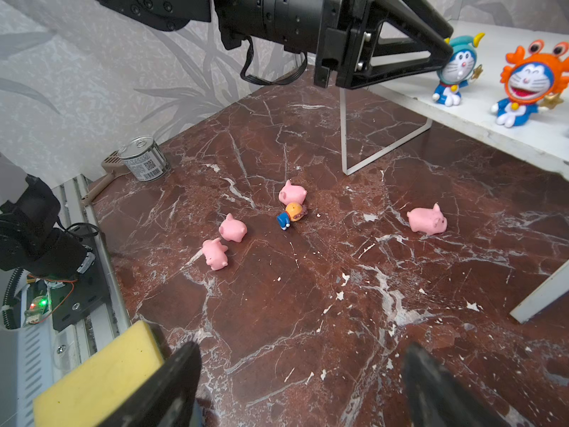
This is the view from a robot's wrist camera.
Input: What's the distance to the tin can located at [143, 158] from the camera position?
a) 356 mm
b) 511 mm
Output: b)
Input: From this vantage point, how far off is the point at [277, 413]?
a) 729 mm
b) 414 mm
c) 235 mm
Output: c)
Input: Where along the depth axis is the point at [515, 333], counting from the camera?
a) 227 mm
b) 2062 mm
c) 989 mm
d) 474 mm
Output: a)
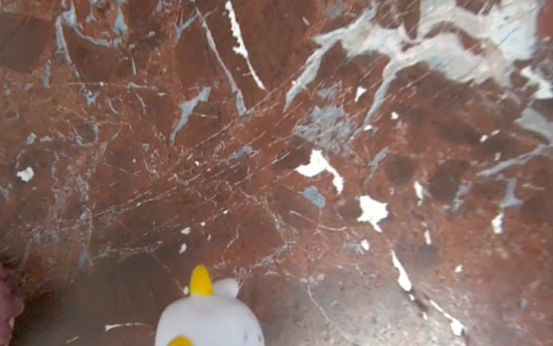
Input: What's the distance to the point at [361, 245] from the camera position?
a) 149 mm
b) 76 mm
Output: a)
Input: From this vantage point, how far off is the point at [147, 311]?
a) 209 mm
b) 140 mm
Output: b)
Input: Where along the depth axis is the point at [146, 189], counting from the camera?
a) 142 mm
b) 213 mm
Output: a)
